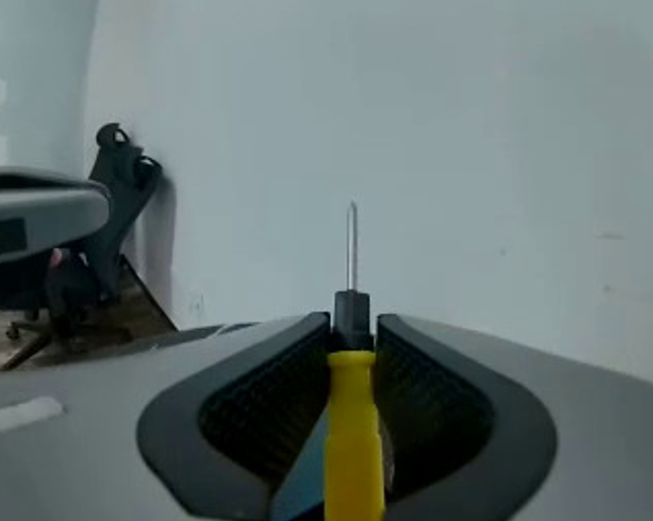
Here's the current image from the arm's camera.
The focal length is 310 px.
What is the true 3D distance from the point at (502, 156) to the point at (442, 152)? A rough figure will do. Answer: 0.10m.
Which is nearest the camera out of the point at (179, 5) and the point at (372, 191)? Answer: The point at (372, 191).
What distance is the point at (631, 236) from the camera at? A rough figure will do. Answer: 0.31m.
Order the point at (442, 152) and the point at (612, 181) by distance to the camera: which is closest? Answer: The point at (612, 181).
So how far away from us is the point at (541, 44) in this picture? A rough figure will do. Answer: 0.31m.
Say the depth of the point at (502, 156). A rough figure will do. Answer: 0.40m.
